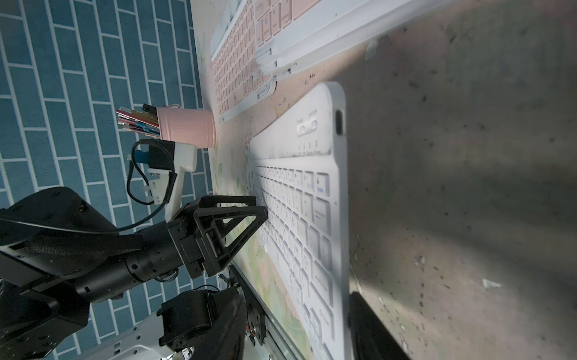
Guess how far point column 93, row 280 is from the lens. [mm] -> 205 mm
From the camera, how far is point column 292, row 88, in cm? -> 20.4 cm
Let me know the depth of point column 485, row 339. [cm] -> 9.9 cm
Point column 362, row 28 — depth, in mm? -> 123 mm
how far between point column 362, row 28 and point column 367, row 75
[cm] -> 2.5 cm
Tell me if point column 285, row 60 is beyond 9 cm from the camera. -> yes
